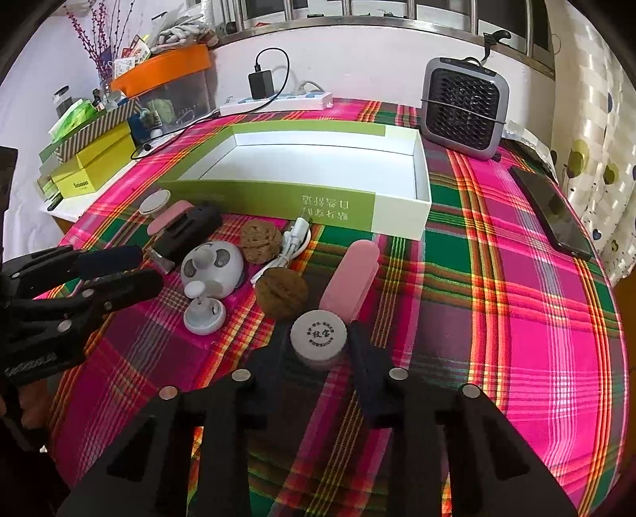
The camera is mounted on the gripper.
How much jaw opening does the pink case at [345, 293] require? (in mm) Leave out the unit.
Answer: 20
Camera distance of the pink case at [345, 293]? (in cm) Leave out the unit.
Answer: 12.2
